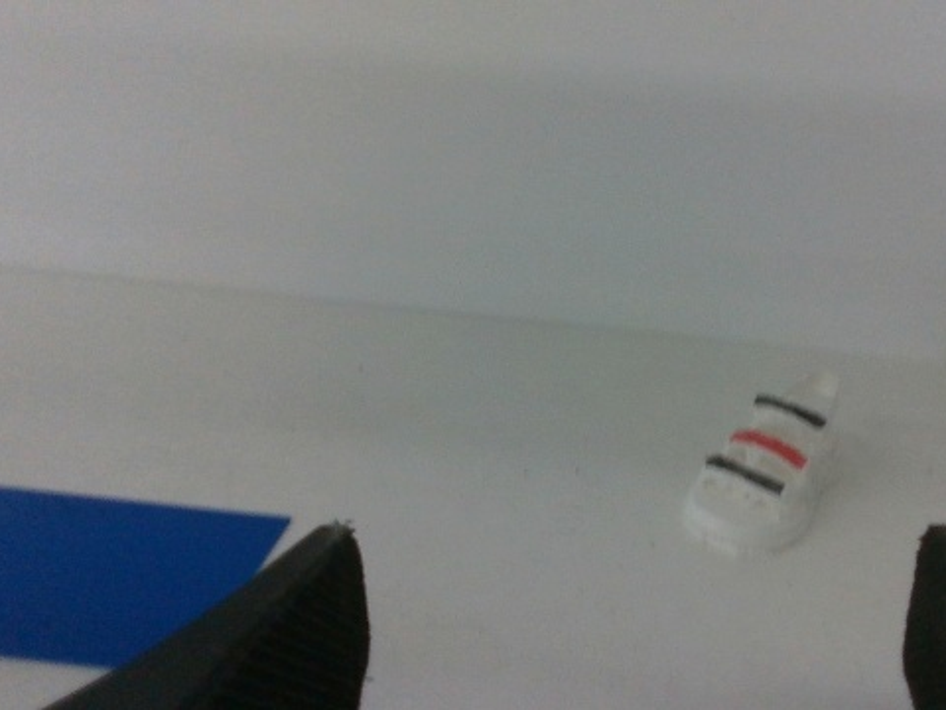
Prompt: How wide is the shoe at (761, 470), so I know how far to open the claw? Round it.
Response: 5 centimeters.

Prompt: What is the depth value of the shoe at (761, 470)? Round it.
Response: 42 centimeters.

